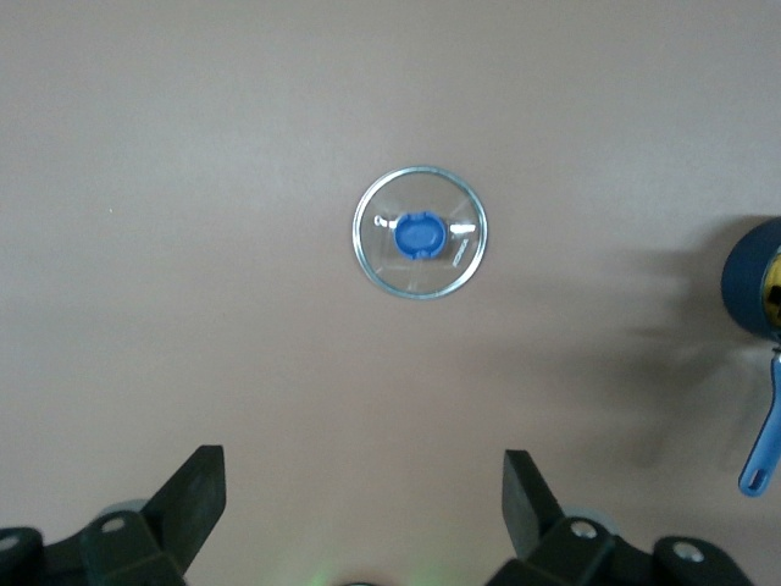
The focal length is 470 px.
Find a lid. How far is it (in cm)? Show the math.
Position in the image: (419, 225)
Opposite edges: (353, 232), (486, 232)
Size in the image = 486 - 353 = 133 px
Actual size ≈ 17.3 cm
Distance = focal length · actual size / size in the image = 470 · 17.3 / 133 = 61.1 cm
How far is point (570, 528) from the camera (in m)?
0.106
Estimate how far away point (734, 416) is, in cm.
63.0
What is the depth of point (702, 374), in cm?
62.4
